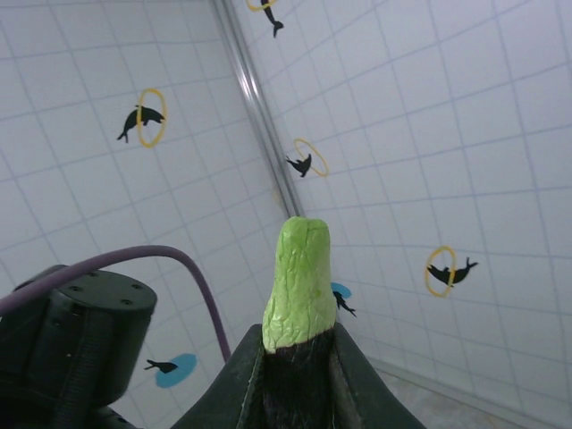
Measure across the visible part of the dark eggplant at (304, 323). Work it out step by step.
Physical span ~ 1.6 cm
Edges: (263, 322), (334, 325)
Span in the image = sqrt((334 - 263)**2 + (325 - 322)**2) = 71 px
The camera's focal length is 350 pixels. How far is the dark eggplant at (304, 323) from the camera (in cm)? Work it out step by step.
Distance = focal length * physical span / span in the image = 350 * 1.6 / 71 = 7.9 cm
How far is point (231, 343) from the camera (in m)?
0.746
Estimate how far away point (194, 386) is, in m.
0.695
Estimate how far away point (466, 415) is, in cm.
59.0
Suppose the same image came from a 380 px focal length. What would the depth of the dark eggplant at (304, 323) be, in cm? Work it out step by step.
Distance = focal length * physical span / span in the image = 380 * 1.6 / 71 = 8.6 cm
